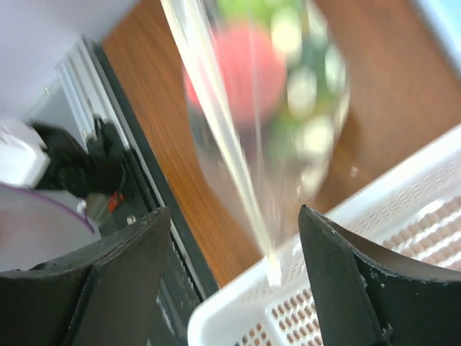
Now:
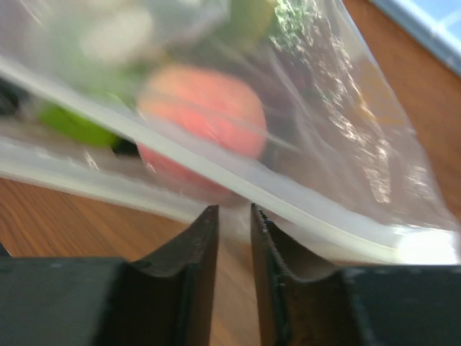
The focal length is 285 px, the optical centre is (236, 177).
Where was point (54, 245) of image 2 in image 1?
[173, 143]
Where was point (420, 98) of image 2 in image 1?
[429, 96]
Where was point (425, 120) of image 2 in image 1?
[426, 112]
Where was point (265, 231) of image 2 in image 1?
on the gripper
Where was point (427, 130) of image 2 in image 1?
[424, 120]
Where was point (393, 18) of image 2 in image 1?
[432, 29]
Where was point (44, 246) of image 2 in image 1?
[167, 142]
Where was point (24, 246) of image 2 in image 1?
[157, 140]
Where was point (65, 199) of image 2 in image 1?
[183, 117]
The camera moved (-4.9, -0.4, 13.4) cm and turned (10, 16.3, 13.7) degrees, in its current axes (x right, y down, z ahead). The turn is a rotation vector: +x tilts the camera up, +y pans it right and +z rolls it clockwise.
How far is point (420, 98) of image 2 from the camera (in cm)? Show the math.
In image 1: (429, 96)
Lens distortion: small
Without the rotation = (429, 96) rotated by (-10, -16.3, -13.7) degrees = (309, 127)
Disparity in x = 309 - 420 = -111 px
Pixels from centre = 309 - 236 = 73 px
Depth = (focal length * move right - pixels from centre * move ahead) / disparity = (285 * (-4.9) - 73 * 13.4) / (-111) = (-1396.5 - 978.2) / (-111) = -2374.7 / (-111) = 21.4 cm
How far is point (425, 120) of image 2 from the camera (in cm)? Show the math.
In image 1: (426, 112)
Lens distortion: small
Without the rotation = (426, 112) rotated by (-10, -16.3, -13.7) degrees = (310, 140)
Disparity in x = 310 - 425 = -115 px
Pixels from centre = 310 - 236 = 74 px
Depth = (focal length * move right - pixels from centre * move ahead) / disparity = (285 * (-4.9) - 74 * 13.4) / (-115) = (-1396.5 - 991.6) / (-115) = -2388.1 / (-115) = 20.8 cm
